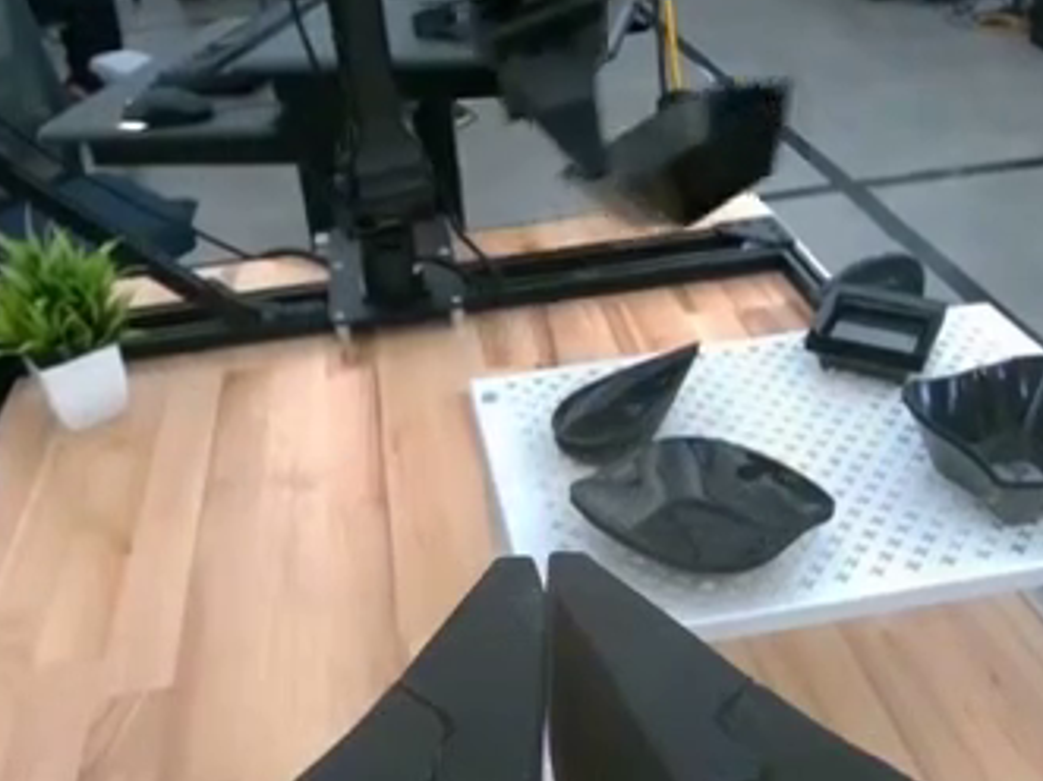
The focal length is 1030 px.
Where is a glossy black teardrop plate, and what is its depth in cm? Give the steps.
Location: (704, 505)
Edge pixels: (603, 471), (797, 536)
Apparent size = √((797 − 603)² + (536 − 471)²) = 205 px
True size ≈ 8.8 cm
Depth = focal length × true size / apparent size = 1030 × 8.8 / 205 = 44.2 cm
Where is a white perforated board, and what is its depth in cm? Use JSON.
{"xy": [909, 552], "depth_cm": 44.6}
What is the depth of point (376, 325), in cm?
93.3
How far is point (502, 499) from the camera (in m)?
0.503
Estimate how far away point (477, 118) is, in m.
3.837
